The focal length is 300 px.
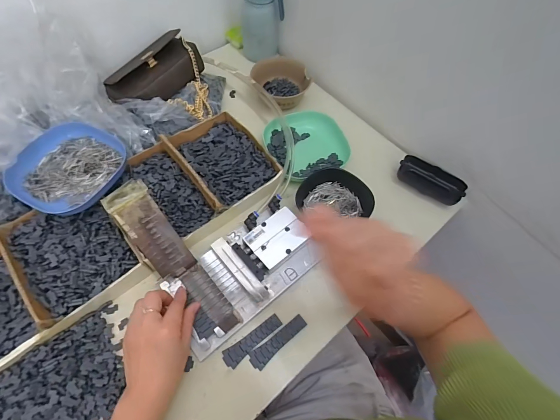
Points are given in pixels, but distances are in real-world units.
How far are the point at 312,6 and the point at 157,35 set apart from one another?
0.308m

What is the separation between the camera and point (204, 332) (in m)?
0.382

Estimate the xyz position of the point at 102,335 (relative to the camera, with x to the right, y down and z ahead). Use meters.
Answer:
(-0.227, 0.161, 0.386)

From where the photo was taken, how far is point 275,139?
1.772 feet

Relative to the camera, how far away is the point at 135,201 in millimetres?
391

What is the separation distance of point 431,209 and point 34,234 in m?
0.593

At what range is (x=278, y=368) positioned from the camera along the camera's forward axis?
0.383 m

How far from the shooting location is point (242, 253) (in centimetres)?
42.4

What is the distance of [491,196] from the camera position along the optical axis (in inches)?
15.41

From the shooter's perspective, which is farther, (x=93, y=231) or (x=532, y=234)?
(x=93, y=231)

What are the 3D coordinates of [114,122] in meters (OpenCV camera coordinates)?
(-0.268, -0.142, 0.490)

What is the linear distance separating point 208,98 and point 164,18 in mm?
182

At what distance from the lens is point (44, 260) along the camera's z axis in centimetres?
38.9

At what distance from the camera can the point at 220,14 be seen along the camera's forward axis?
0.628m

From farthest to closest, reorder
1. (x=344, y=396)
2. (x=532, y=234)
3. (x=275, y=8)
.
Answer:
(x=275, y=8)
(x=344, y=396)
(x=532, y=234)

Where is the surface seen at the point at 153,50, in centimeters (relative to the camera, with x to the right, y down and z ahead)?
(-22.1, -28.1, 53.0)

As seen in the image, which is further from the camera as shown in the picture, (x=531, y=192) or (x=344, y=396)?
(x=344, y=396)

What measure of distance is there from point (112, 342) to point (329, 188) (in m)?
0.371

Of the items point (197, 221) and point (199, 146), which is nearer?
point (197, 221)

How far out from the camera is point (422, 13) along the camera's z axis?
44.4 cm

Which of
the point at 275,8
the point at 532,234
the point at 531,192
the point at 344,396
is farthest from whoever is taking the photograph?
the point at 275,8

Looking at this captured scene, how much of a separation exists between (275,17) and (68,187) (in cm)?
46.9

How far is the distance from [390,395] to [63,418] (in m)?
0.760
